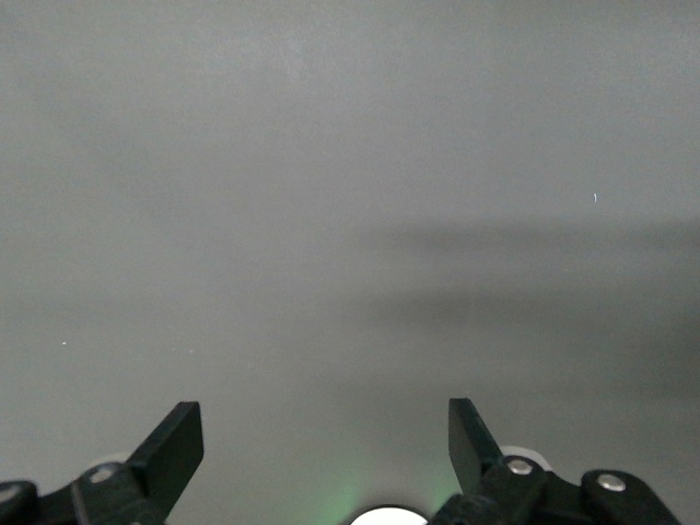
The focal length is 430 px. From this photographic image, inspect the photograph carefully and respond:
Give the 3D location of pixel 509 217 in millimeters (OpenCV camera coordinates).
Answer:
(183, -59, 498)

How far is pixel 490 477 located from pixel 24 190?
0.637 metres

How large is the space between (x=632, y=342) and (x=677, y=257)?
0.118m

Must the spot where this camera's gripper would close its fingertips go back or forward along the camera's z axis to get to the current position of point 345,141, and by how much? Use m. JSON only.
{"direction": "forward", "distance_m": 0.320}

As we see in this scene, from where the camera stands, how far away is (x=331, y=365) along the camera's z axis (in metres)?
0.578

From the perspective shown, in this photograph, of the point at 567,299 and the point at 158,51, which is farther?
the point at 567,299

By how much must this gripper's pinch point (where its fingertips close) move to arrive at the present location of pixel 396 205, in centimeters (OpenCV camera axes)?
(6.1, -13.6, 33.9)

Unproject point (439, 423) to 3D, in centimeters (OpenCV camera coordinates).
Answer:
(12.1, 22.0, 59.5)

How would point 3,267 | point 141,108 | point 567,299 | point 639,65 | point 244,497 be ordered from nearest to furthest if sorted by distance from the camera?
1. point 639,65
2. point 141,108
3. point 567,299
4. point 3,267
5. point 244,497

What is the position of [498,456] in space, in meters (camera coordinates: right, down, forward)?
(0.040, 0.052, 0.115)

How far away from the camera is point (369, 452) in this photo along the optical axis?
0.620m

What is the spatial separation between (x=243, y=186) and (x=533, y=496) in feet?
1.550

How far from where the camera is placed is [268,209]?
516 mm

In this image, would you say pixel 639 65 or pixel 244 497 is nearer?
pixel 639 65

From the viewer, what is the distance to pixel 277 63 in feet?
1.521

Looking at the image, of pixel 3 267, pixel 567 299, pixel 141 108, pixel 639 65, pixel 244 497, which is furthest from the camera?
pixel 244 497

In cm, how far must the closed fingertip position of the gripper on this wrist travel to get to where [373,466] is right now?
52.0

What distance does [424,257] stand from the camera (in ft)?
1.708

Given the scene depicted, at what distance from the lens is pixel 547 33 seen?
436 millimetres

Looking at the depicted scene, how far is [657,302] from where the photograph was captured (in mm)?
517

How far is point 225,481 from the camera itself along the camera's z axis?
0.657 meters

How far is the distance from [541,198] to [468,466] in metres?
0.429

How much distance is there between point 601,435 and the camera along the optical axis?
0.581 metres

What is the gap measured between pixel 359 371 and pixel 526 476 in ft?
1.592

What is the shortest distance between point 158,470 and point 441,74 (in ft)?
1.490

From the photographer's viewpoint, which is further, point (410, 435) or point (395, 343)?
point (410, 435)

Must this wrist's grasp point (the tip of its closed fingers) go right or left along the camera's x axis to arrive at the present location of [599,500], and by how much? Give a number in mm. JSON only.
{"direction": "right", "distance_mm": 64}
